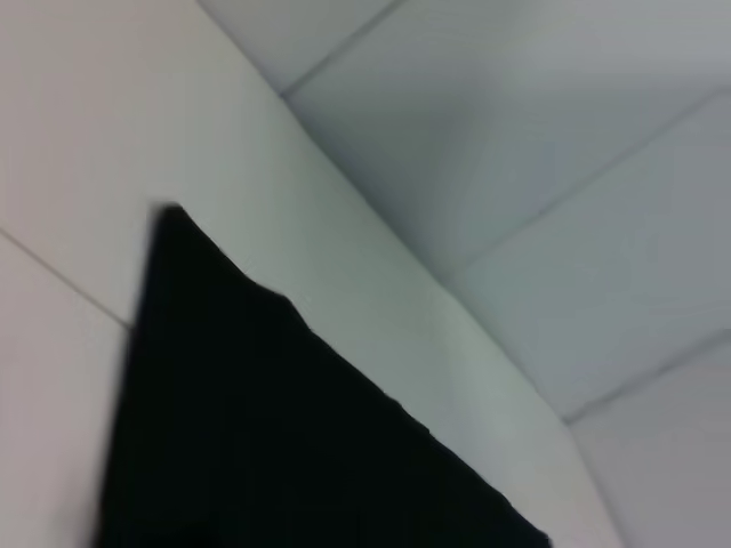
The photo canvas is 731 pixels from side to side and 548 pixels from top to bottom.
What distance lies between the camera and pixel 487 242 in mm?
991

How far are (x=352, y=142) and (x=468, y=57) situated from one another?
173 millimetres

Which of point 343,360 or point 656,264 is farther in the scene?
point 656,264

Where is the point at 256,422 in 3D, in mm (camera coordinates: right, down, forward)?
(-52, 75, 359)

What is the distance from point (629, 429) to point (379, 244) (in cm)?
56.8

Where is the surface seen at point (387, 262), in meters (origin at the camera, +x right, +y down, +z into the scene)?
(0.035, -0.019, 0.809)

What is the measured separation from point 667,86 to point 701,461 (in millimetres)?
536

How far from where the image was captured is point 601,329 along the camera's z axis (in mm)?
1085

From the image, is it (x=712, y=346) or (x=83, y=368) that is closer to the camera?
(x=83, y=368)

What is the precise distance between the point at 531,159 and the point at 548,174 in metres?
0.036

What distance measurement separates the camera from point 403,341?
67.8 cm

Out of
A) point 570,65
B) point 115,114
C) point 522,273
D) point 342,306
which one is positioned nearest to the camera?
point 115,114

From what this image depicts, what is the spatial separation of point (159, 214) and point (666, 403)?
37.07 inches

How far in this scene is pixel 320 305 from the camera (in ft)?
1.788

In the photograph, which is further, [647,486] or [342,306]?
[647,486]

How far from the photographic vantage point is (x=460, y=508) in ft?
1.738

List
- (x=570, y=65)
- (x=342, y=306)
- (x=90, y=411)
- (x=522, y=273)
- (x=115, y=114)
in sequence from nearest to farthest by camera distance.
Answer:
(x=90, y=411)
(x=115, y=114)
(x=342, y=306)
(x=570, y=65)
(x=522, y=273)

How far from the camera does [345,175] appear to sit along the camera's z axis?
900 mm

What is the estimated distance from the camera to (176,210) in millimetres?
429

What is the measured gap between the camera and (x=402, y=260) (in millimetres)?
883

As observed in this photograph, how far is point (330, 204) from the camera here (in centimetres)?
74.7

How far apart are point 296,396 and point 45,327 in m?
0.168

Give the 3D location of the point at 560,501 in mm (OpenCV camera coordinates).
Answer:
(241, 267, 836)
